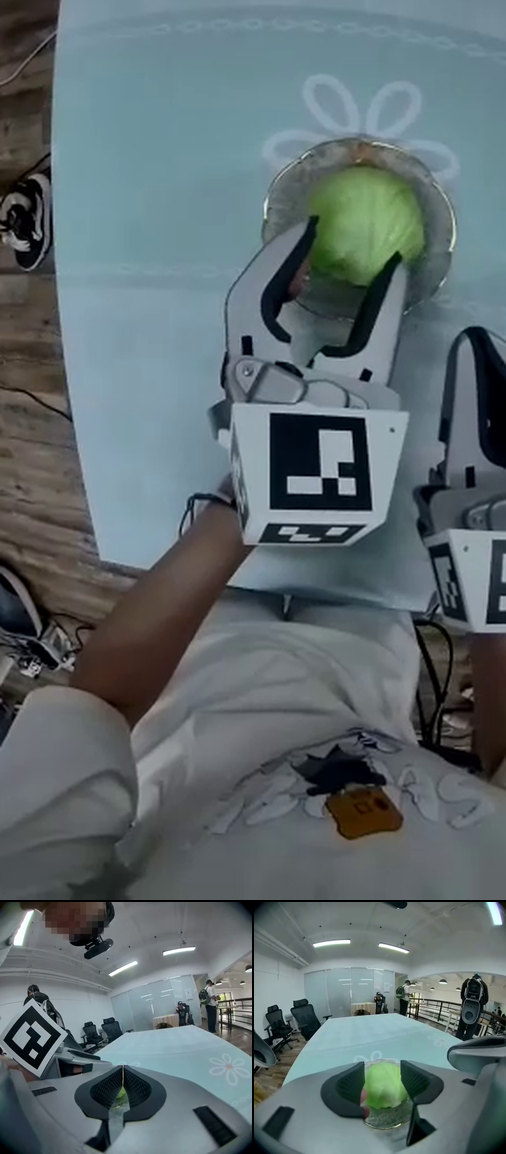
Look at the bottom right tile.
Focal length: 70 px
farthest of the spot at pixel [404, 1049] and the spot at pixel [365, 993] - the spot at pixel [365, 993]
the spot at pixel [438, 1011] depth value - 2848 millimetres
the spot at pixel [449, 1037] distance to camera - 349 millimetres
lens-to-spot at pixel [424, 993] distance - 3648 millimetres
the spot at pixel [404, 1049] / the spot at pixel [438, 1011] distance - 3759 millimetres
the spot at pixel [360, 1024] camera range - 542 millimetres
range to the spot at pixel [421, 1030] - 442 millimetres
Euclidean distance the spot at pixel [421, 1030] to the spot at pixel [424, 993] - 4407 millimetres
